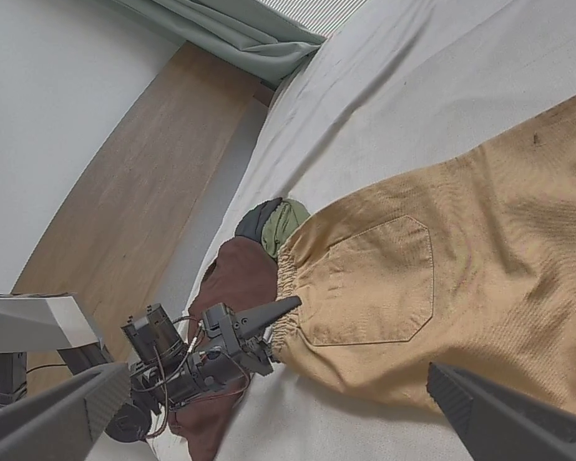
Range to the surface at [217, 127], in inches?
48.2 inches from the camera.
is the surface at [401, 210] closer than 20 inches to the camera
Yep
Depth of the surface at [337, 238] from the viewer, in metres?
Somewhere near 0.385 metres.
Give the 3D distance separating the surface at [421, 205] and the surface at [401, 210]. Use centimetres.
Roughly 2.2 centimetres.
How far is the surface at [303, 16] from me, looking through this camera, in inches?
44.7 inches, roughly.
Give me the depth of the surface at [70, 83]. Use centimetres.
97.8 centimetres from the camera.
